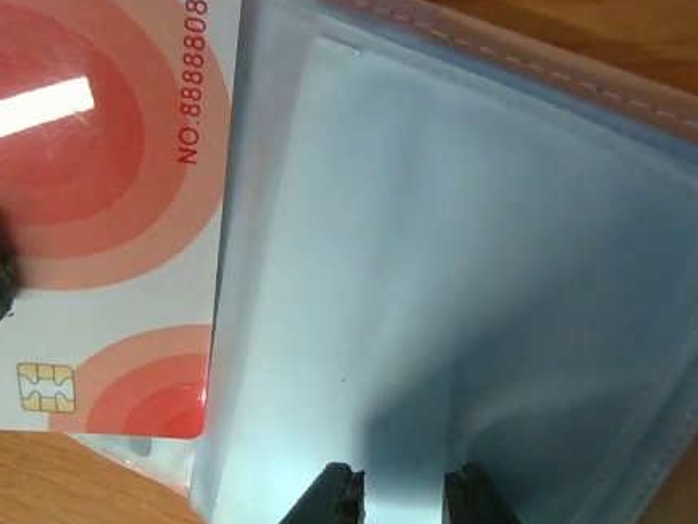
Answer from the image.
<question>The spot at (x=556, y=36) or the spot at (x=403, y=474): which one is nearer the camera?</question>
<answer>spot at (x=556, y=36)</answer>
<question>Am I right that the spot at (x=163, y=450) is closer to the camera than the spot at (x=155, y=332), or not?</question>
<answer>no</answer>
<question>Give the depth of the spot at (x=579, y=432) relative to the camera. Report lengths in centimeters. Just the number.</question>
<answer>8.0</answer>
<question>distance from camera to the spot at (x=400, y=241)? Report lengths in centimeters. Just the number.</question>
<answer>8.4</answer>
